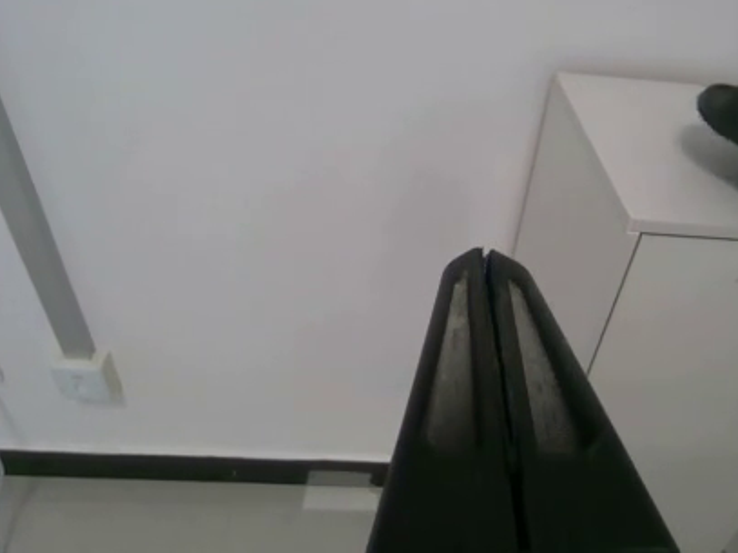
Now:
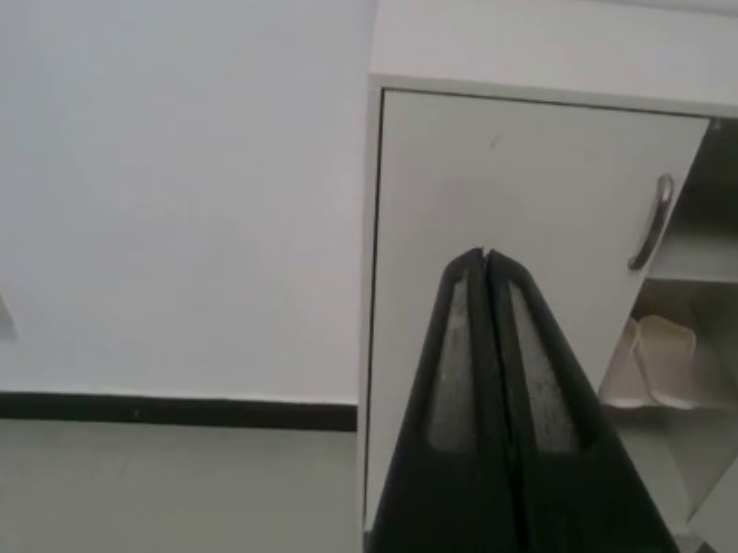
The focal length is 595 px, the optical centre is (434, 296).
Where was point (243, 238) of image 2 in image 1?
[369, 312]
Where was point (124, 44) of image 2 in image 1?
[274, 130]
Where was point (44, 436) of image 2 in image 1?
[146, 498]
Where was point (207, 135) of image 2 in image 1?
[347, 215]
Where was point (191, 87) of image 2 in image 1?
[336, 171]
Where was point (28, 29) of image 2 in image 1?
[178, 118]
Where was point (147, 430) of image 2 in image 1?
[249, 491]
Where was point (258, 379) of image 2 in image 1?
[363, 442]
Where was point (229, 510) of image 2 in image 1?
out of view
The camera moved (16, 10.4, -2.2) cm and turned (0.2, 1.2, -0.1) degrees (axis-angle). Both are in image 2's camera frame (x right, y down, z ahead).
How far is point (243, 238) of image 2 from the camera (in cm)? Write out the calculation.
In image 1: (369, 312)
Lens distortion: small
With the camera's turn undone = (369, 312) rotated by (-0.2, -1.2, 0.1) degrees = (356, 314)
Disparity in x = 356 - 243 = 113 px
Pixels from centre = 356 - 434 = -78 px
Depth = (focal length × move right - pixels from centre × move ahead) / disparity = (595 × 16 - (-78) × (-2.2)) / 113 = (9520 - 171.6) / 113 = 9348.4 / 113 = 82.7 cm
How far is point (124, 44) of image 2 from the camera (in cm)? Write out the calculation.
In image 1: (274, 130)
Lens distortion: small
With the camera's turn undone = (274, 130) rotated by (-0.2, -1.2, 0.1) degrees = (261, 131)
Disparity in x = 261 - 124 = 137 px
Pixels from centre = 261 - 434 = -173 px
Depth = (focal length × move right - pixels from centre × move ahead) / disparity = (595 × 16 - (-173) × (-2.2)) / 137 = (9520 - 380.6) / 137 = 9139.4 / 137 = 66.7 cm
